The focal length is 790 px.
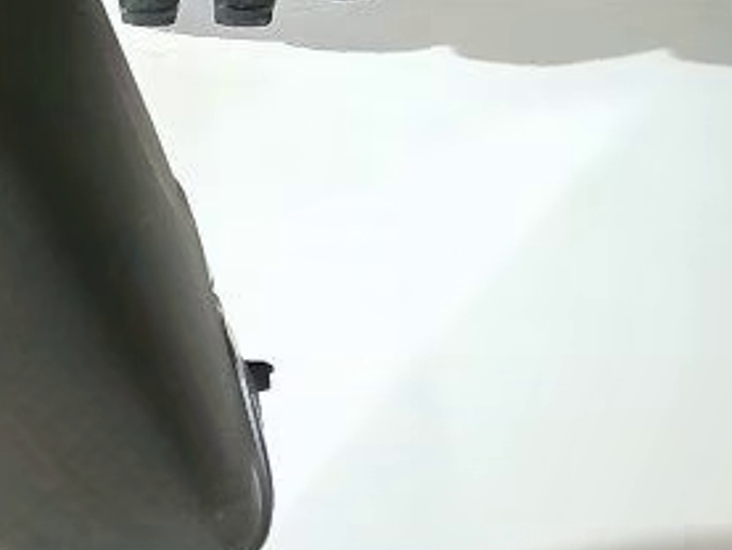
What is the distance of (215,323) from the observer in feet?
0.263

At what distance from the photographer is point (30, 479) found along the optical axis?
0.233 feet

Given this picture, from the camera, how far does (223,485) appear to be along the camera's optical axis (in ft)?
0.276

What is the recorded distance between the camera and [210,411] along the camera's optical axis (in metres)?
0.079

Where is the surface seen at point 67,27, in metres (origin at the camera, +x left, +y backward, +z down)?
(0.021, -0.052, -0.018)

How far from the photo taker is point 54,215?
5.4 cm

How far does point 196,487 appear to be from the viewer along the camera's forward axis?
0.265 feet

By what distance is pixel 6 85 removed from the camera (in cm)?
4.7

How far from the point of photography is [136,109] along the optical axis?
6.4 centimetres

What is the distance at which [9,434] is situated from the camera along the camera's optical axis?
2.59 inches
